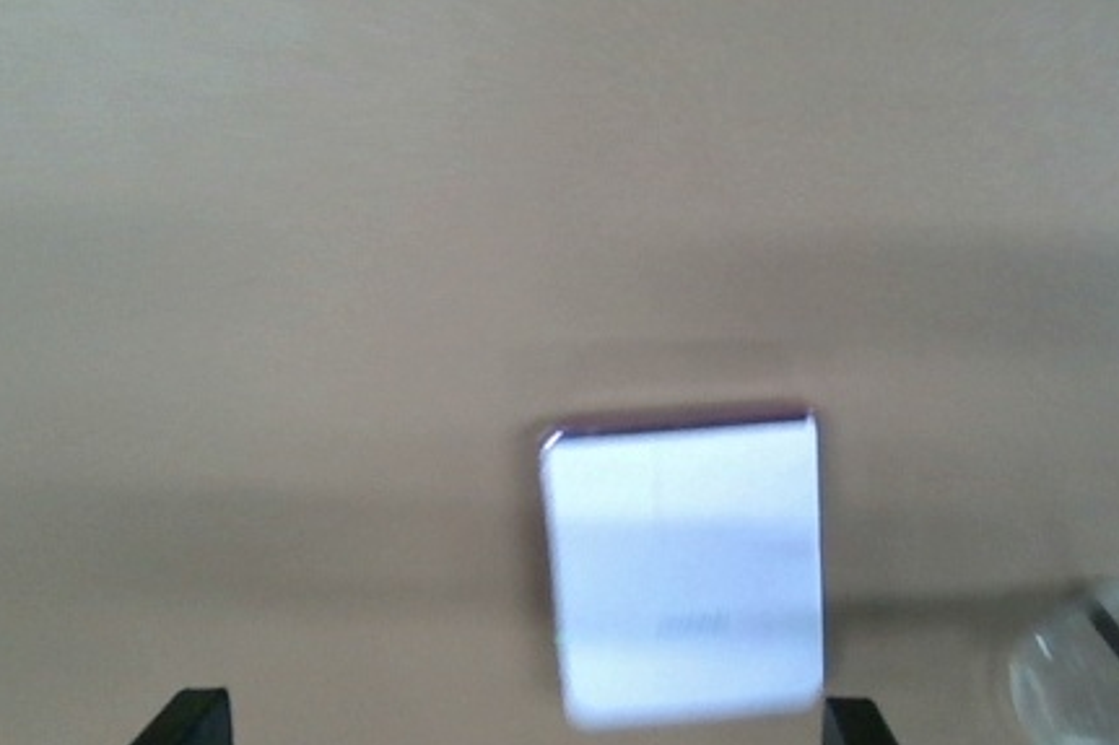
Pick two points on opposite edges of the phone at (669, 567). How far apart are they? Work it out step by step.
Real span ≈ 7.5 cm
Edge pixels: (552, 576), (819, 557)
Span in the image = √((819 − 552)² + (576 − 557)²) = 268 px
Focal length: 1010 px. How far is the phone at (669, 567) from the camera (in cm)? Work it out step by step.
Depth = focal length × real span / span in the image = 1010 × 7.5 / 268 = 28.3 cm
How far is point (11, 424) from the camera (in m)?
0.283
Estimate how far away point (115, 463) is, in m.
0.285
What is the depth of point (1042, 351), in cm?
27.9
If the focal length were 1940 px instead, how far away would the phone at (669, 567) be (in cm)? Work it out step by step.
Depth = focal length × real span / span in the image = 1940 × 7.5 / 268 = 54.3 cm
